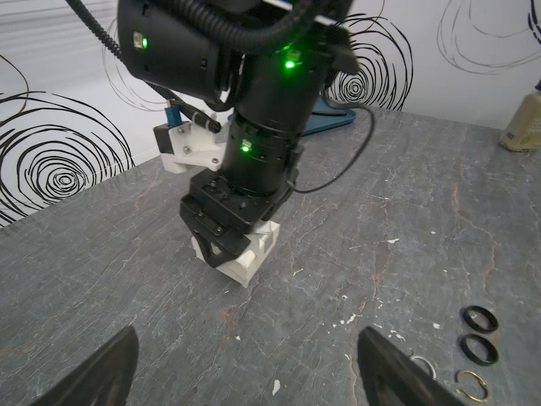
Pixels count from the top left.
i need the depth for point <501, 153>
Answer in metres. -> 0.452
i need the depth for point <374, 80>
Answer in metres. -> 0.690
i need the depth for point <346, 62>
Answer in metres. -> 0.142
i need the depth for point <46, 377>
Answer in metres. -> 0.210
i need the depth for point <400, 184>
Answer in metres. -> 0.406
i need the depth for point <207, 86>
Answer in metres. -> 0.139
